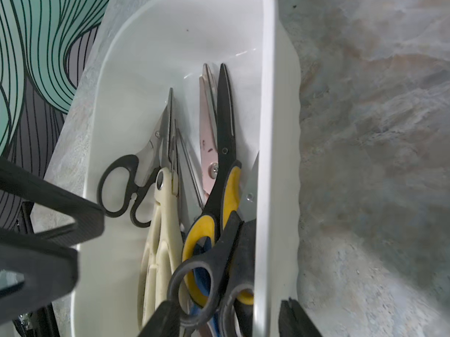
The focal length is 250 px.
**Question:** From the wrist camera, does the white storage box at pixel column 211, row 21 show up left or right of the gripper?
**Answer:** Left

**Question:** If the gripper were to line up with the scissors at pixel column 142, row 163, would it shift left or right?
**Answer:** Left

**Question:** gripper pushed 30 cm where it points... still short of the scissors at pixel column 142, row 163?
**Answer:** No

